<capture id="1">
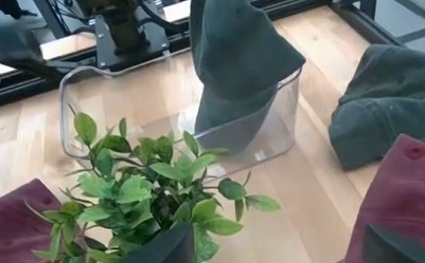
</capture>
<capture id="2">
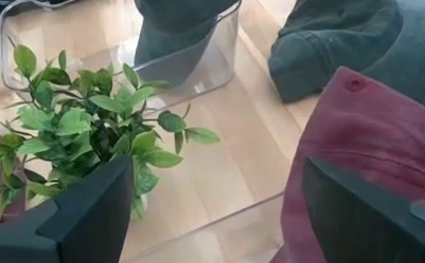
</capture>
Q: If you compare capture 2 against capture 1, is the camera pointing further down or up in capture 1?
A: up
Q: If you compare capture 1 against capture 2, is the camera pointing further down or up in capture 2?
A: down
